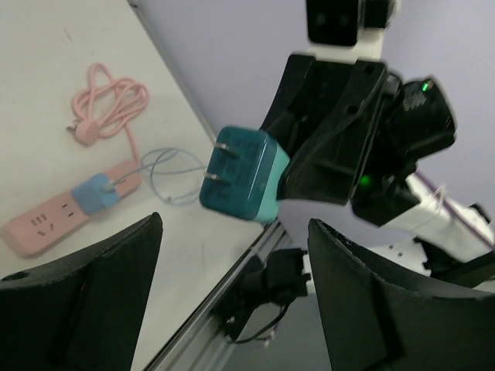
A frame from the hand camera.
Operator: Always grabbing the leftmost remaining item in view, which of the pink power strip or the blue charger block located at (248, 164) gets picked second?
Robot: the blue charger block
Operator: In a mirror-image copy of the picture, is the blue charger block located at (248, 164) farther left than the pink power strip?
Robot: yes
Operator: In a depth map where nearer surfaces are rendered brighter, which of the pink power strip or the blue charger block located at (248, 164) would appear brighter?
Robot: the blue charger block
